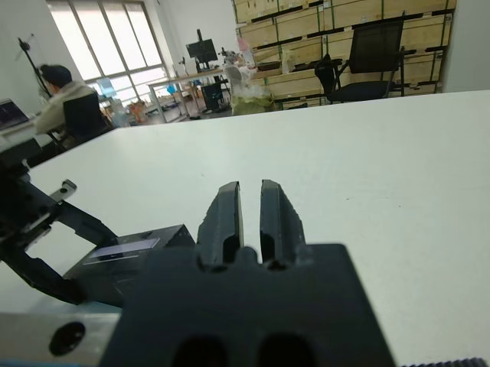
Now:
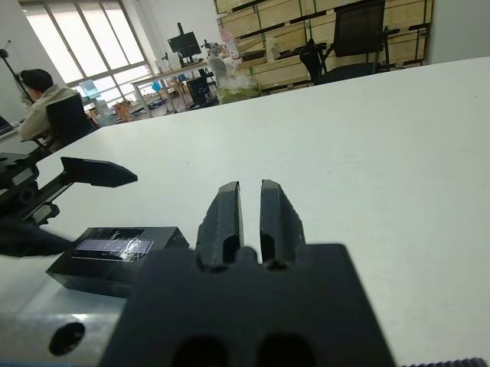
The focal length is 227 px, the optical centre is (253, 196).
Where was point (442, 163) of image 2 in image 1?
[458, 200]
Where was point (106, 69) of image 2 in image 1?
[123, 69]
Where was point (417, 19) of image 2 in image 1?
[434, 41]
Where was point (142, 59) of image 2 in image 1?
[159, 61]
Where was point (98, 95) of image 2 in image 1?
[114, 93]
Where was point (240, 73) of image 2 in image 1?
[255, 82]
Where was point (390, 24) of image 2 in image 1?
[407, 45]
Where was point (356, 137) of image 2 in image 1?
[371, 163]
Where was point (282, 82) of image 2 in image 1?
[295, 94]
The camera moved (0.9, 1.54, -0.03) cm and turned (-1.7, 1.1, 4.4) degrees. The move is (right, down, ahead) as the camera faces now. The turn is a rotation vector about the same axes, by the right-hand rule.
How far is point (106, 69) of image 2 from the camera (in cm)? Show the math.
Same point in image 1: (123, 69)
Lens distortion: small
Without the rotation = (123, 69) rotated by (1.7, -1.1, -4.4) degrees = (105, 69)
Parallax in x = 105 - 106 = -1 px, too small to triangulate
Depth by eye ≈ 389.5 cm
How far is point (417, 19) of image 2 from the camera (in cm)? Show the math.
Same point in image 1: (434, 41)
Lens distortion: too large to triangulate
Depth by eye ≈ 198.5 cm
